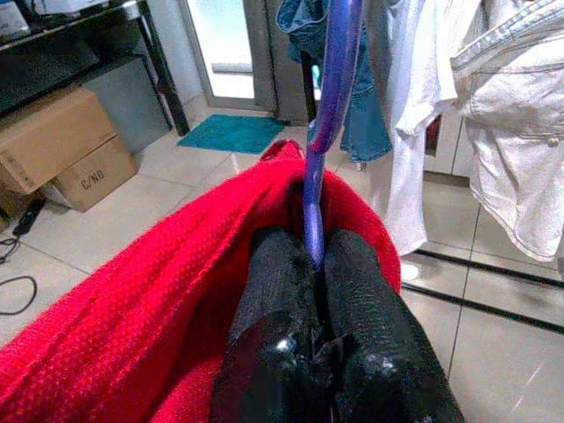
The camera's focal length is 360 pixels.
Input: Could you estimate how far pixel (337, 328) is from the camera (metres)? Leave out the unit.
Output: 0.063
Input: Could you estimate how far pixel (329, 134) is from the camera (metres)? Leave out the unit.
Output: 0.073
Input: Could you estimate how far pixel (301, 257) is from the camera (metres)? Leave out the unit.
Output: 0.076
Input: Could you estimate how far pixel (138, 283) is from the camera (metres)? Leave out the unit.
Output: 0.070
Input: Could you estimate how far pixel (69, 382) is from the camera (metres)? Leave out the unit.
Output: 0.062
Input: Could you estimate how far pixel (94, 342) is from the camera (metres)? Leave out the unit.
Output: 0.064
